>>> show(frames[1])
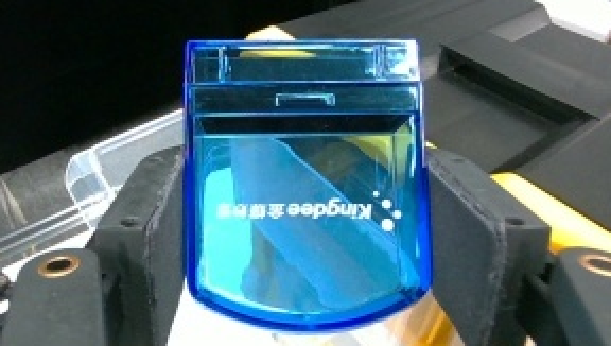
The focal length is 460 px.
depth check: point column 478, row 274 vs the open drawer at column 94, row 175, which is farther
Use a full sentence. For point column 478, row 274 versus the open drawer at column 94, row 175, the deeper object is the open drawer at column 94, row 175.
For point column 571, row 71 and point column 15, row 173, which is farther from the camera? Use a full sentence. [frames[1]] As for point column 571, row 71 and point column 15, row 173, the farther away is point column 15, row 173.
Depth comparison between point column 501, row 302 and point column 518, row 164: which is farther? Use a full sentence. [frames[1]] Comparing how far point column 501, row 302 and point column 518, row 164 are from the camera, the farther is point column 518, row 164.
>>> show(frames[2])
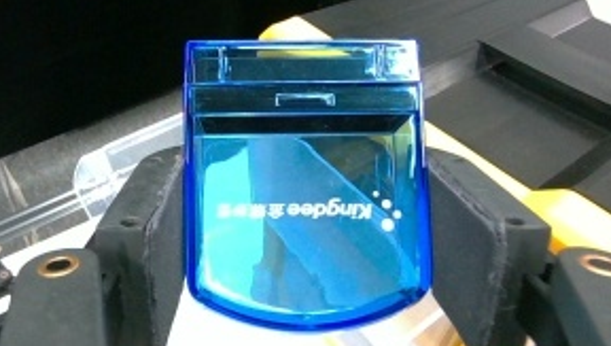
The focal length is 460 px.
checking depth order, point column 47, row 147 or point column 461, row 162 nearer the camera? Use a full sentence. Of point column 47, row 147 and point column 461, row 162, nearest the camera position is point column 461, row 162.
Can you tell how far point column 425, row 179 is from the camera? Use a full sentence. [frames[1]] Point column 425, row 179 lies at roughly 10.1 centimeters from the camera.
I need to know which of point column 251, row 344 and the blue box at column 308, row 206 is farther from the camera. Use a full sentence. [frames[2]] As for point column 251, row 344 and the blue box at column 308, row 206, the farther away is point column 251, row 344.
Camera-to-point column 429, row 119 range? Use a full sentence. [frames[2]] The estimated depth of point column 429, row 119 from the camera is 17.0 centimeters.
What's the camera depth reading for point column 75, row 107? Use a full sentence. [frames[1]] The camera is separated from point column 75, row 107 by 127.7 centimeters.
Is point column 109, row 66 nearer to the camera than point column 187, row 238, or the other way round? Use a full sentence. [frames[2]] The nearer to the camera, of point column 187, row 238 and point column 109, row 66, is point column 187, row 238.
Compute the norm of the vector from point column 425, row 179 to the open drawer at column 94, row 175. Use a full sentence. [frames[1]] Measured in 3D, the distance from point column 425, row 179 to the open drawer at column 94, row 175 is 13.1 centimeters.
